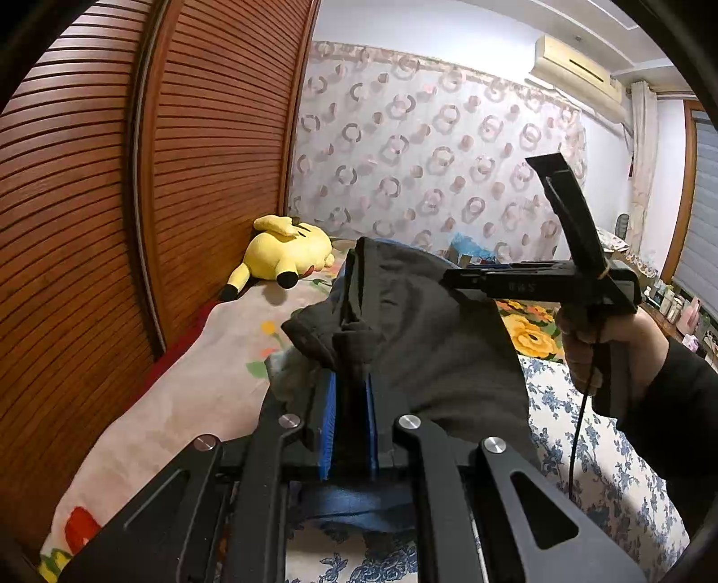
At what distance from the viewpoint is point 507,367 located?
0.487 ft

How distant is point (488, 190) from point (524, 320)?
1081 mm

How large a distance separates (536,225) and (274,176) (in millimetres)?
1782

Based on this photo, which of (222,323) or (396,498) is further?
(222,323)

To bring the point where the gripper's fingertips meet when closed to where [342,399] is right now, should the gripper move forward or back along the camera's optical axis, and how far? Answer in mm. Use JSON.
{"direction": "back", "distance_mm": 24}

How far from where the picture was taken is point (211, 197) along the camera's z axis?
623 mm

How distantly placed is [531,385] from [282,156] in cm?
105.7

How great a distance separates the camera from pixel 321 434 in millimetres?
71

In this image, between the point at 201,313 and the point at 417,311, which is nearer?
the point at 417,311

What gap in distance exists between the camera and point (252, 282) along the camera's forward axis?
0.872 meters

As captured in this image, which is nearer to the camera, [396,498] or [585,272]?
[396,498]

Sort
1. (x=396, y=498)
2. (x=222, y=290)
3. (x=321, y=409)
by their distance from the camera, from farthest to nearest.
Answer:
(x=222, y=290) > (x=396, y=498) > (x=321, y=409)

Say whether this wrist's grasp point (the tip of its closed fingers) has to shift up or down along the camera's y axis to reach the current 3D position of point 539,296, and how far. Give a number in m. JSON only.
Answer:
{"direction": "up", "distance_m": 0.040}

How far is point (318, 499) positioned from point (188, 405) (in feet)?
1.459

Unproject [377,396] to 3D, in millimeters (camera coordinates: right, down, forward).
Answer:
(9, 31, 88)

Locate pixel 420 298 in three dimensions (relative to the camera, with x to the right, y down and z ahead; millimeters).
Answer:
(51, -4, 201)

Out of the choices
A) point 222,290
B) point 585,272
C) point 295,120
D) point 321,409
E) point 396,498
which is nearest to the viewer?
point 321,409

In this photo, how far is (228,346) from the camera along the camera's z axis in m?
0.567

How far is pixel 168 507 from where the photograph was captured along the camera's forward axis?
4.1 centimetres

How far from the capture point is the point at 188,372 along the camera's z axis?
1.637 ft

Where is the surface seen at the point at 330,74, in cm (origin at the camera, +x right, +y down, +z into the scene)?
(-14.2, -159.8, 144.3)

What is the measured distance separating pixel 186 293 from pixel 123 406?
0.329m

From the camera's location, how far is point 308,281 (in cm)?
90.4

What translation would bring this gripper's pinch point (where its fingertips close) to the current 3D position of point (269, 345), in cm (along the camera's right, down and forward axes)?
(-17.7, 5.4, 44.9)

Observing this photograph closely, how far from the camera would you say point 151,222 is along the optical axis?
44.6cm

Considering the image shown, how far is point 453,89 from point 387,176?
0.815m

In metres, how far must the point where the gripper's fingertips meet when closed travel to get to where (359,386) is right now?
0.026
